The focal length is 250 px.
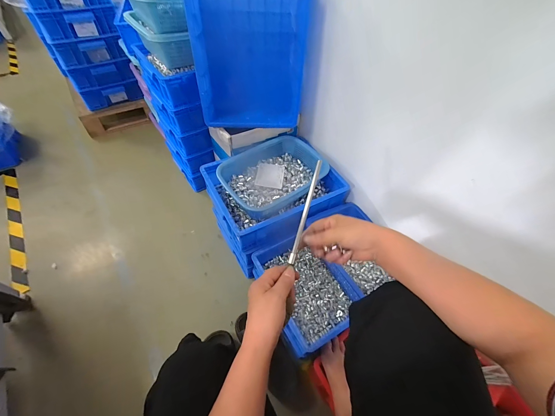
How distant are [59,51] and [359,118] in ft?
4.380

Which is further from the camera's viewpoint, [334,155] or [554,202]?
[334,155]

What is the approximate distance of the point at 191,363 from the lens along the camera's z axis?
39.1 cm

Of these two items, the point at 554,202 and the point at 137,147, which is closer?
the point at 554,202

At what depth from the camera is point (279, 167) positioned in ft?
2.803

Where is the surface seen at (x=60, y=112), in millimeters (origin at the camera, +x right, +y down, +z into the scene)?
(-1370, -605, 1555)

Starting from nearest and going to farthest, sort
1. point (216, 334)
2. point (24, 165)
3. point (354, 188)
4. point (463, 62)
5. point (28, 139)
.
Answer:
point (463, 62) → point (216, 334) → point (354, 188) → point (24, 165) → point (28, 139)

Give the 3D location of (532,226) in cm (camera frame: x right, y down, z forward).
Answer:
(47.7, 3.4, 46.0)

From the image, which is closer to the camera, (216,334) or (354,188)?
(216,334)

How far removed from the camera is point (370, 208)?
32.47 inches

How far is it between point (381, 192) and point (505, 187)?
318 mm

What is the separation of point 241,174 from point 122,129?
0.975m

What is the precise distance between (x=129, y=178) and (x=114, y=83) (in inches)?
19.57

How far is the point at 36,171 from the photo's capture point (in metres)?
1.172

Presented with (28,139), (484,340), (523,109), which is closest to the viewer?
(484,340)

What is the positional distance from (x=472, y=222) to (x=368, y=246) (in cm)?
37.0

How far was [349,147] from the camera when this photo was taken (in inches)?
31.77

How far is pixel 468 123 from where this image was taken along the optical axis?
0.501 m

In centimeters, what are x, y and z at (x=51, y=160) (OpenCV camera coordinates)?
(-112.9, -23.8, 123.1)

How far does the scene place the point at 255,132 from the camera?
0.853m

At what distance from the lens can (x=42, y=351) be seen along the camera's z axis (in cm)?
76.7

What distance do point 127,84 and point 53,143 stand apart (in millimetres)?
501

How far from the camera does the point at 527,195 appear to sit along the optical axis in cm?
44.3
